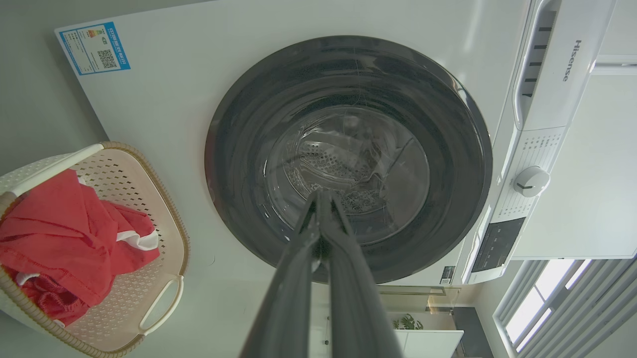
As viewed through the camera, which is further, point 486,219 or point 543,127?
point 486,219

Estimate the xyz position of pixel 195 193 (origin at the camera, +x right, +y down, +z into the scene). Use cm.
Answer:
(-24.6, 0.9, 47.5)

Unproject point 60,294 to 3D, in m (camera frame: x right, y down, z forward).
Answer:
(-0.367, 0.150, 0.316)

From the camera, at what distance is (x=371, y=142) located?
0.417 metres

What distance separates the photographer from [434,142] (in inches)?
14.38

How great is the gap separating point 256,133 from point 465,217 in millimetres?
376

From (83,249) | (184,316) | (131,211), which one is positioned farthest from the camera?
(184,316)

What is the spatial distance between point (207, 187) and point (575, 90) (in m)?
0.628

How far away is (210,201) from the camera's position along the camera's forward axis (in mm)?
480

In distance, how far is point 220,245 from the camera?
55.0cm

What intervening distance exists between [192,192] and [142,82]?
206 mm

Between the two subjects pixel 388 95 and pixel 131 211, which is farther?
pixel 131 211

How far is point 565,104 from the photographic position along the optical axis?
1.157 ft

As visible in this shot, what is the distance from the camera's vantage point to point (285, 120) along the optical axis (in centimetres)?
38.2

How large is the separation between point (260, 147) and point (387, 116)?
21.2cm

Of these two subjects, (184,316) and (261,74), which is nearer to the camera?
(261,74)

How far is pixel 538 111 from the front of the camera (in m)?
0.360

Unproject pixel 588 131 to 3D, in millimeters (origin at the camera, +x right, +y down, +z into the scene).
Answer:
(468, -100, 393)

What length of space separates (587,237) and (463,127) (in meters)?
0.475

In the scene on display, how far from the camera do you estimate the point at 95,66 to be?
0.368 m

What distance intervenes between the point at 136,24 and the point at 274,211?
372 mm

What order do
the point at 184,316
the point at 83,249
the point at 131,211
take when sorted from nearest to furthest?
the point at 83,249
the point at 131,211
the point at 184,316

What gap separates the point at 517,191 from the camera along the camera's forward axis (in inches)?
17.28
